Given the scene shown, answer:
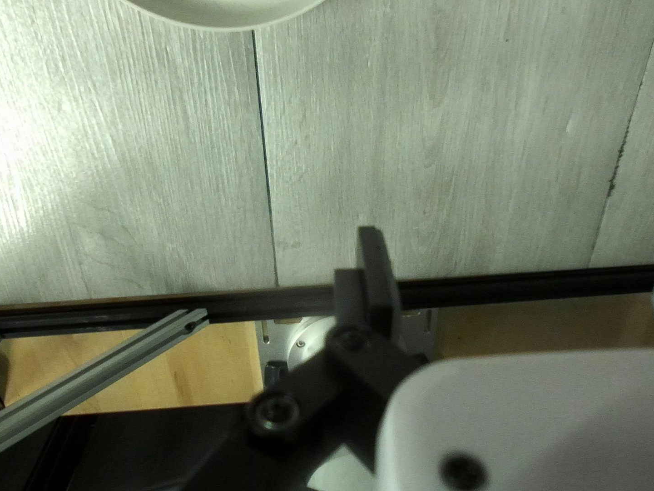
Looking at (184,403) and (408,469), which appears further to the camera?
(184,403)

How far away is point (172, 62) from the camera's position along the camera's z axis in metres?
0.365

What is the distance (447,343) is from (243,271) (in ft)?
0.762

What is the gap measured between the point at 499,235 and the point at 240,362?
0.299 meters

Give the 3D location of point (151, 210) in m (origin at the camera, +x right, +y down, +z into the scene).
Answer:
(-0.154, -0.031, 0.428)

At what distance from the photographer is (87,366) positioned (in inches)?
15.60

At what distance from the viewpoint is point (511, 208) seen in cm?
44.9

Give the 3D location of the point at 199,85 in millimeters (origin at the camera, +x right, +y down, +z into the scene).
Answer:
(-98, -124, 375)

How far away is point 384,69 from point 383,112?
3.3 cm

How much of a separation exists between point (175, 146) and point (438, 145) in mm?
219

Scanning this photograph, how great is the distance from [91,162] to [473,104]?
31.6cm

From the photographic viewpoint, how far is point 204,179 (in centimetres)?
41.6

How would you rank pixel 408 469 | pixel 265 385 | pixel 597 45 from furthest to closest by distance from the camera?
pixel 265 385
pixel 597 45
pixel 408 469

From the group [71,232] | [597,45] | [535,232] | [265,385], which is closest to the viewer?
[597,45]

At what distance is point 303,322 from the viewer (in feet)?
1.651

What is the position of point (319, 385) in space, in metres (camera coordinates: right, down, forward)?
(-0.002, 0.030, 0.104)

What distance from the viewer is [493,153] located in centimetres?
41.9

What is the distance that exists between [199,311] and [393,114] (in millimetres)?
251

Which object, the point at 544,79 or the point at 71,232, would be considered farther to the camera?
the point at 71,232

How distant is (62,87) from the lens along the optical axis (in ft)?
1.213

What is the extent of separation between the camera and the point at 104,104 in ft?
1.242

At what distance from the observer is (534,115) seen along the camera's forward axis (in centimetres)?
40.4
